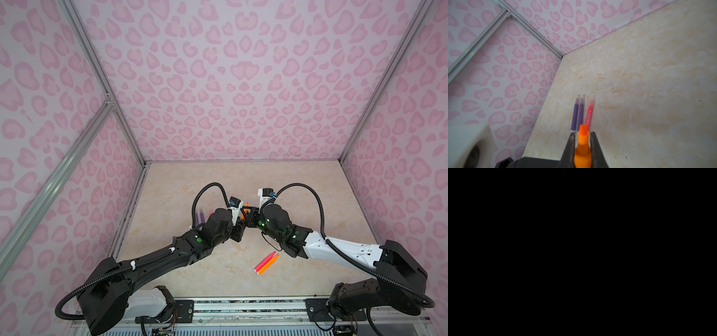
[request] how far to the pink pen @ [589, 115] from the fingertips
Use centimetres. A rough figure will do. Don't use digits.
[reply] Twenty-three centimetres.
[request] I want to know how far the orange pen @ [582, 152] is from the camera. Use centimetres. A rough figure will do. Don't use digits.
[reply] Seven centimetres.
